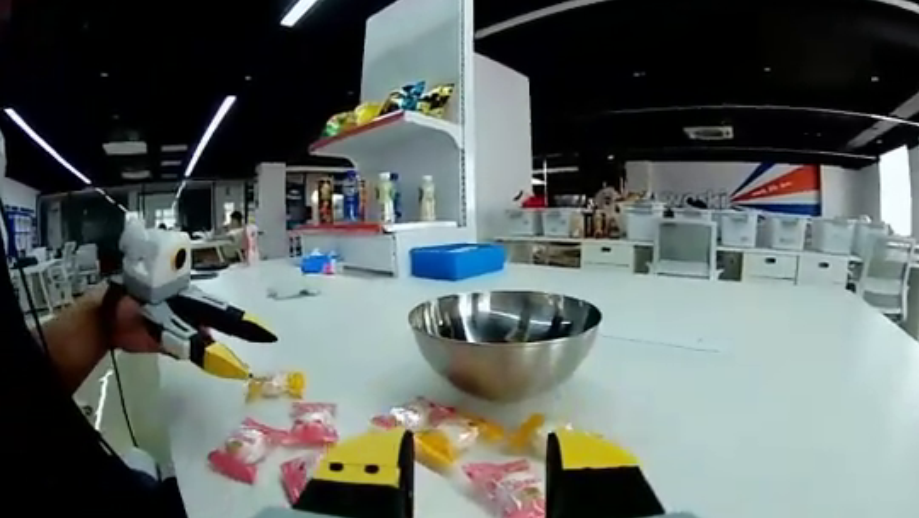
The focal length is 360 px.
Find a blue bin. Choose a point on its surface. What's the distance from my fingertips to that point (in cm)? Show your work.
Where the fingertips would meet: pixel (508, 406), depth ≈ 12.8 cm
Blue bin: pixel (451, 261), depth ≈ 103.4 cm
Forward = object depth - fingertip depth = 103.4 - 12.8 = 90.6 cm
Right of the fingertips ≈ -8.8 cm
Down from the fingertips ≈ -5.1 cm
Total distance = sqrt(forward^2 + right^2 + down^2) = sqrt(90.6^2 + (-8.8)^2 + (-5.1)^2) = 91.2 cm
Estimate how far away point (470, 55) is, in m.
1.307
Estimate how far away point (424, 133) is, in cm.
124.7
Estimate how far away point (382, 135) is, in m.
1.246
